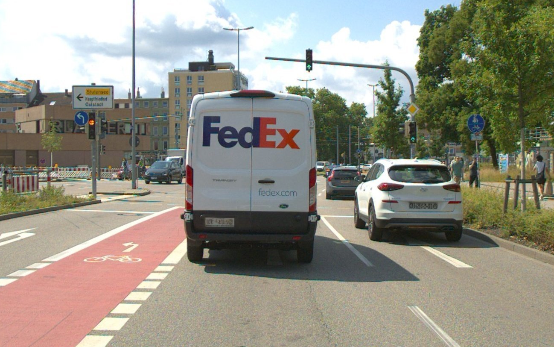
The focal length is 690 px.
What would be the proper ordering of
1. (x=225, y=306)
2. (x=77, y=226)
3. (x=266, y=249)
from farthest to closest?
(x=77, y=226) > (x=266, y=249) > (x=225, y=306)

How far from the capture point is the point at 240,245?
1083cm

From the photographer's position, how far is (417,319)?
7.00 metres

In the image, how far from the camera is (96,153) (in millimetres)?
77851

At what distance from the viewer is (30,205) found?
19.8 meters

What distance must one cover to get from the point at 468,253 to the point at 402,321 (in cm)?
569

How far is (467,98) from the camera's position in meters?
15.9

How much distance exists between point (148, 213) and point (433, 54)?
47.1 metres

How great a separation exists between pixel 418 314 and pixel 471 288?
82.7 inches

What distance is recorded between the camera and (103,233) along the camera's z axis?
14734 millimetres

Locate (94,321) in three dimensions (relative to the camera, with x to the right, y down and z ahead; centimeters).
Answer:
(-175, 135, 659)

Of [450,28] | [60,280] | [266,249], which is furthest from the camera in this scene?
[450,28]

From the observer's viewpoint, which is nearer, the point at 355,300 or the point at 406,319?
the point at 406,319

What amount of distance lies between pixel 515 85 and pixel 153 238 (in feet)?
28.3

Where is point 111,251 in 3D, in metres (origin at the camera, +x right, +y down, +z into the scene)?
(-2.86, 1.28, 11.86)

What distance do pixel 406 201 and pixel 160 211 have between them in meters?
10.3

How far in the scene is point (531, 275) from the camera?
9.88 meters

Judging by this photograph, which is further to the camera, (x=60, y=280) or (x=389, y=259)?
(x=389, y=259)

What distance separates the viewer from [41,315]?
6.89 metres

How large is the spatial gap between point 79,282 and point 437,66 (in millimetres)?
60022

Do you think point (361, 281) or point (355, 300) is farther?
point (361, 281)

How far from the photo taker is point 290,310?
23.9 feet

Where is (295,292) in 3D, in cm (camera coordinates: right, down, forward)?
(23, 137, 839)
